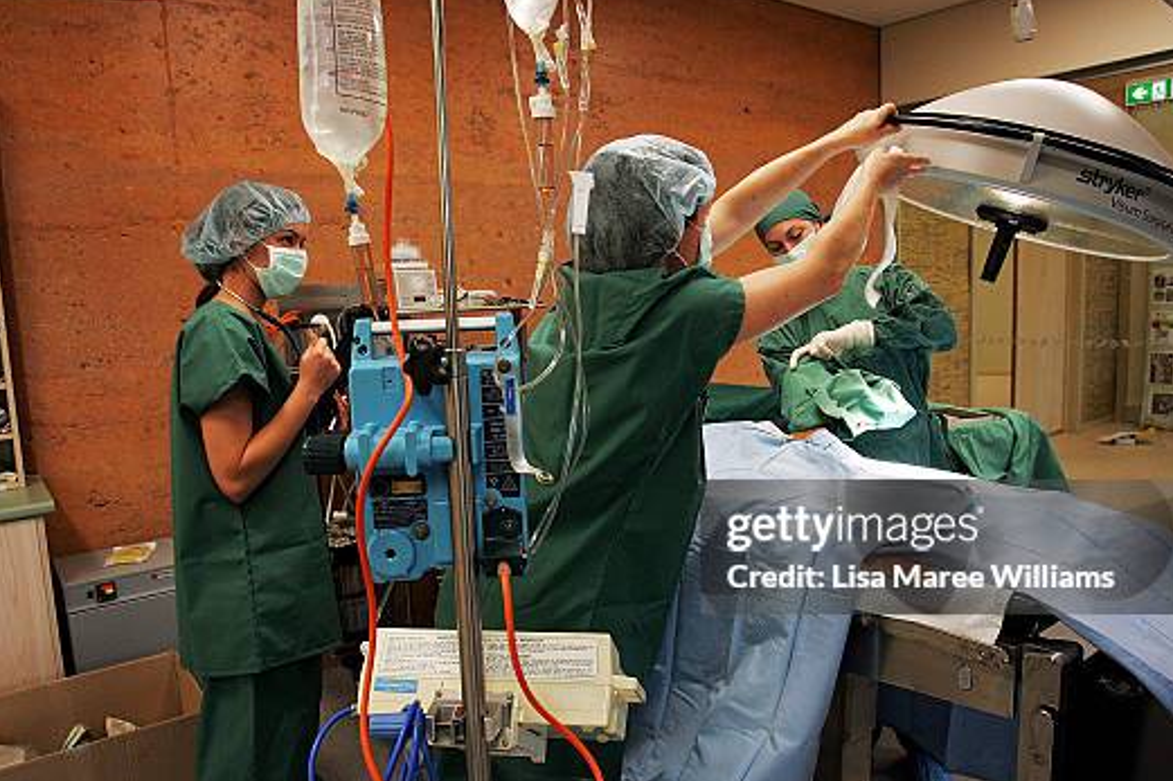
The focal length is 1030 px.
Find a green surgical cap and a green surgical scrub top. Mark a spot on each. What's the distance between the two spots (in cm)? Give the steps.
Green surgical cap: pixel (242, 221), depth ~ 236.4 cm
Green surgical scrub top: pixel (620, 458), depth ~ 168.9 cm
Offset across the image ~ 97.5 cm
Depth offset = 236.4 - 168.9 = 67.5 cm
Total distance = sqrt(offset across the image**2 + depth offset**2) = sqrt(97.5**2 + 67.5**2) = 118.6 cm
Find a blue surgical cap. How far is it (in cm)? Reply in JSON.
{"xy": [642, 201], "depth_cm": 175.0}
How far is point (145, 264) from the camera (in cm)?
343.6
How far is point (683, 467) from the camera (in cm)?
175.9
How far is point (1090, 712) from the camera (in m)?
1.697
